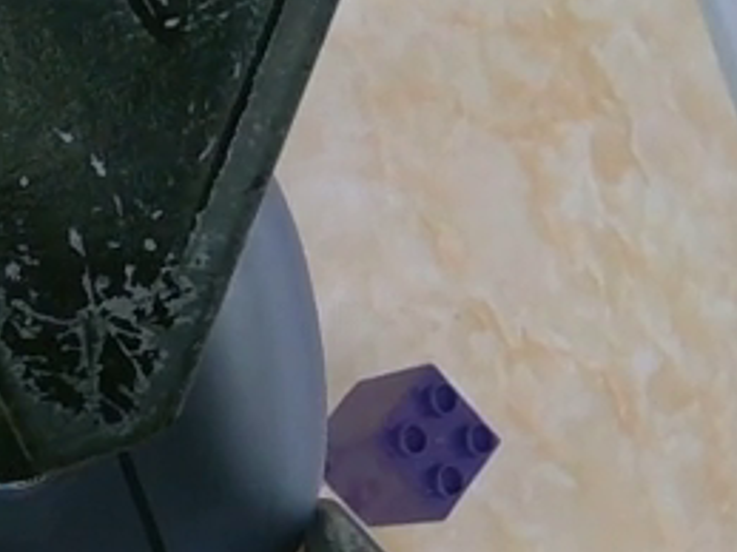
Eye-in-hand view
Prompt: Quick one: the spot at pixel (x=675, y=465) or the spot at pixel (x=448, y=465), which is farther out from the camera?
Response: The spot at pixel (x=675, y=465).

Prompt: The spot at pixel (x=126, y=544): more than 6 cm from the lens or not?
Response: Yes.

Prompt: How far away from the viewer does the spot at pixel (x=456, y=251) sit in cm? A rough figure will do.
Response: 47 cm.

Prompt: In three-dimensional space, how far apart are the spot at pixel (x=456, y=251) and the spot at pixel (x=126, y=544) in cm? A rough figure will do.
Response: 36 cm.

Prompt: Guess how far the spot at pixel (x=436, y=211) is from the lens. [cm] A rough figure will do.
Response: 47 cm.

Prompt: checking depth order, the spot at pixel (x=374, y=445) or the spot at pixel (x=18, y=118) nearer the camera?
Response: The spot at pixel (x=18, y=118).

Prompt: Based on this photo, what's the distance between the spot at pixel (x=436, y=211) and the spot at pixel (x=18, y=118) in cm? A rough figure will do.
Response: 38 cm.

